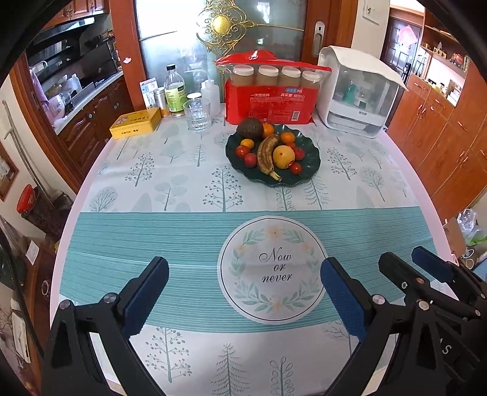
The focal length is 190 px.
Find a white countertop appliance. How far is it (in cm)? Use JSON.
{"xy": [356, 91], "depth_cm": 43.5}
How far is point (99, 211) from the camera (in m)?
0.371
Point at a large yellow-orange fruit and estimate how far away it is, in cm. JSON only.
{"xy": [283, 157], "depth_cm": 40.2}
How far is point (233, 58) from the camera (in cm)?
37.7
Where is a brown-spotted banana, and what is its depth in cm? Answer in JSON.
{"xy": [266, 154], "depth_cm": 41.7}
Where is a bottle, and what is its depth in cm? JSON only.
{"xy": [174, 91], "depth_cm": 51.1}
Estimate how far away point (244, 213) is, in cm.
37.3
